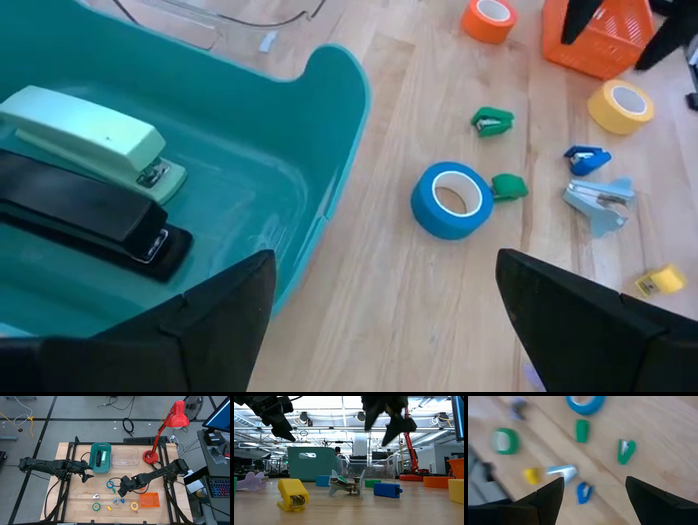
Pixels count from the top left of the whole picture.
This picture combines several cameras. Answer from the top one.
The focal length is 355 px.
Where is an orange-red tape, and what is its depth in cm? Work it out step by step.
Position in the image: (487, 17)
Edge pixels: (461, 22), (515, 22)
Size in the image = 515 - 461 = 54 px
Real size: about 6.1 cm
Depth = focal length * real size / size in the image = 355 * 6.1 / 54 = 40.1 cm
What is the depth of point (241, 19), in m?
0.367
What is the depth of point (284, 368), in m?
0.218
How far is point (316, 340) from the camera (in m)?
0.230
